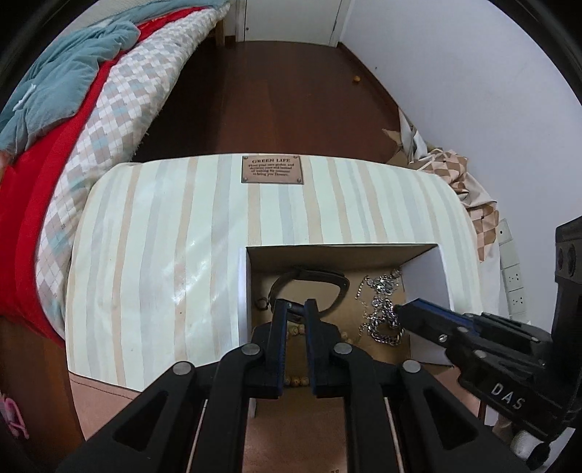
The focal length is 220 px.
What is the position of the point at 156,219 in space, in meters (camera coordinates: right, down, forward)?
(-0.156, -0.032, 0.220)

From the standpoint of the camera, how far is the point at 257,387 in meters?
0.067

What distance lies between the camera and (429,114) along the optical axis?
32.17 inches

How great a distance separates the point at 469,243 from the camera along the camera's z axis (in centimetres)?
27.1

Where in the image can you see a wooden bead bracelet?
(297,380)

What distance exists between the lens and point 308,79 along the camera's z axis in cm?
111.5

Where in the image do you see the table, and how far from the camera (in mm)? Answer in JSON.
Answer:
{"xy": [164, 255], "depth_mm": 208}

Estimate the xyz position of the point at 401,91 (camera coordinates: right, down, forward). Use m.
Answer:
(0.637, -0.918, 0.956)

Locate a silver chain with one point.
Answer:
(380,313)

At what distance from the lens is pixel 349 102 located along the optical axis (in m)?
1.074

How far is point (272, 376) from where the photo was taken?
2.79 inches

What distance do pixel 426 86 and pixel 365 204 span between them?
1.083 meters

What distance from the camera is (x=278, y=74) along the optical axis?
1.099m

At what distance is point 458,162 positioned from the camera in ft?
1.772

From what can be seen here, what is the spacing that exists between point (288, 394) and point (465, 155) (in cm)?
103.7

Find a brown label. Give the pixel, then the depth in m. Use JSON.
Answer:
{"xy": [272, 170], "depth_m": 0.261}

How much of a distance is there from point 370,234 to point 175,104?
1.228 metres

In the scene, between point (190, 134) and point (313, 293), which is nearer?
point (313, 293)

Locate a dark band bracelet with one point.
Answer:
(309,282)

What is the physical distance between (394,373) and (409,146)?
2.725 ft

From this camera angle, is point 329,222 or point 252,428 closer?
point 252,428

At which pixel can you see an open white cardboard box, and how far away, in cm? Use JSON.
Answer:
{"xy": [426, 277], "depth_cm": 19.5}
